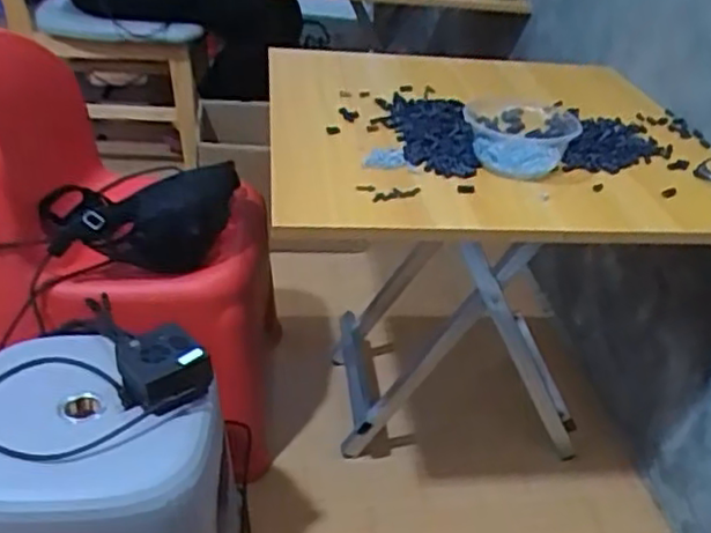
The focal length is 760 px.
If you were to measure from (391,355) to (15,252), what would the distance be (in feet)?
2.352

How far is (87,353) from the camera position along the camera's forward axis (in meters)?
0.866

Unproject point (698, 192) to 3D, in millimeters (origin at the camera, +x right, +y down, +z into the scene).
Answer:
(415, -90, 892)

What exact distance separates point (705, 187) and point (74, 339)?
0.767 metres

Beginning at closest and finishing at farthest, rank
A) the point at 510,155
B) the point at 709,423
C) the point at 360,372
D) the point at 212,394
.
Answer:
the point at 212,394
the point at 510,155
the point at 709,423
the point at 360,372

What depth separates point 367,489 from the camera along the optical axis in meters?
1.122

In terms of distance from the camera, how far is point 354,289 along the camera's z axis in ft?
4.927

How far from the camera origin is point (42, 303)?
969 millimetres

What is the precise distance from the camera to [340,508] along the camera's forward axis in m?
1.089

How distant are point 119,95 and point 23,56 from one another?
1111 mm

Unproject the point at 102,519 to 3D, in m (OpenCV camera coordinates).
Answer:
(-0.230, 0.231, 0.703)

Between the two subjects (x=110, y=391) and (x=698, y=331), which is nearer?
(x=110, y=391)

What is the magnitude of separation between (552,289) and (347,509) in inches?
27.37

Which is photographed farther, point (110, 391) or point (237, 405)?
point (237, 405)

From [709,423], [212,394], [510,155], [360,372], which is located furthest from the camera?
[360,372]

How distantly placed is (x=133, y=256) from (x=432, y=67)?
20.86 inches

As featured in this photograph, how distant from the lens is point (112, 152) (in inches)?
87.30

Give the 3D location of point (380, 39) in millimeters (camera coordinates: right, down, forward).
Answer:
(78, -686, 2283)

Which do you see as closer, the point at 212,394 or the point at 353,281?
the point at 212,394

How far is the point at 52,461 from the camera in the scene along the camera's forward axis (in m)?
0.729

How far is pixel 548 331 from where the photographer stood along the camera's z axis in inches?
56.00

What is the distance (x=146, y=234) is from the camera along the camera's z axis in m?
1.000

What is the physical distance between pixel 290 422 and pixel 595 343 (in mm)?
545
